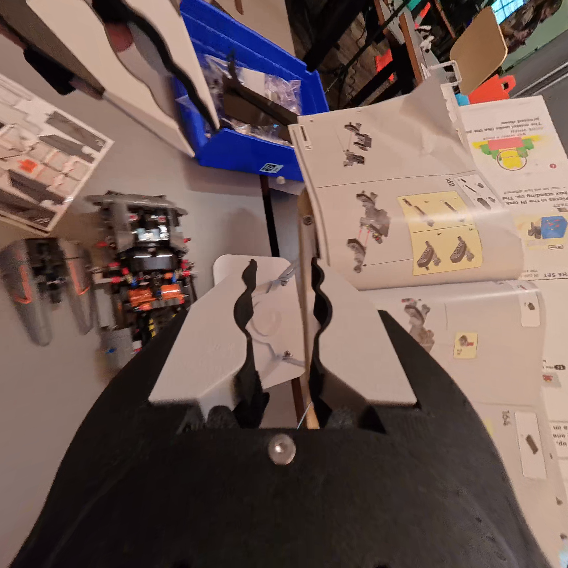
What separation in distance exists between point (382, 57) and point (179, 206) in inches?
169.77

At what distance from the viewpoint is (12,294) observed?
242 mm

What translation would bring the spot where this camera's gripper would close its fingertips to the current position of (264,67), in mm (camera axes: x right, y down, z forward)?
(-39, -409, 315)

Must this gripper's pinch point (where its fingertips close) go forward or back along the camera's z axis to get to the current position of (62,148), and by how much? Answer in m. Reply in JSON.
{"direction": "forward", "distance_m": 0.142}

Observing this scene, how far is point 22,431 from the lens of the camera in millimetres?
228

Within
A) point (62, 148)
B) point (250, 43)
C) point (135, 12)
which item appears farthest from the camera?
point (250, 43)

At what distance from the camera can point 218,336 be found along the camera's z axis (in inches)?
3.18

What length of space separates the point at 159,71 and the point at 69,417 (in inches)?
13.47

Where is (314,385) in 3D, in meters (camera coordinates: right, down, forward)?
(0.010, 0.035, 0.081)

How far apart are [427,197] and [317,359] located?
0.838 feet

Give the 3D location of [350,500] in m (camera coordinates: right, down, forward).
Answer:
(0.012, 0.039, 0.043)

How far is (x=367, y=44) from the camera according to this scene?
5.469 ft

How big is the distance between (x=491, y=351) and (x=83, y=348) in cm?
41.9

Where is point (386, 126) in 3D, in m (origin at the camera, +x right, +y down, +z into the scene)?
(0.130, -0.200, 0.303)

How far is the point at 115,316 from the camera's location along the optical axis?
28.7 cm

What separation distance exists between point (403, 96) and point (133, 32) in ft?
0.985

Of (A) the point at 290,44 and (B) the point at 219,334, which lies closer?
(B) the point at 219,334

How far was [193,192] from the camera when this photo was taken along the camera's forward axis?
1.281ft

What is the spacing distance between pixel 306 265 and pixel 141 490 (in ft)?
0.757

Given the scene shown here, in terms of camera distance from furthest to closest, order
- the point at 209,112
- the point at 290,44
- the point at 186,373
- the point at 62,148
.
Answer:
the point at 290,44
the point at 62,148
the point at 209,112
the point at 186,373

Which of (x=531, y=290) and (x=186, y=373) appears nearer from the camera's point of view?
(x=186, y=373)

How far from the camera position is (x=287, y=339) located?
1.431ft

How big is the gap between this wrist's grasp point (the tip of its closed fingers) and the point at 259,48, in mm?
503

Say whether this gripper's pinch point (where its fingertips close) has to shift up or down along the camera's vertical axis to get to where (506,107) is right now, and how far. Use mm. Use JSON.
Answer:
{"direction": "up", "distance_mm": 204}

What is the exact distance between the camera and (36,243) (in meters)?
0.247

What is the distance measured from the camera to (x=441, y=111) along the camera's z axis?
0.955 feet
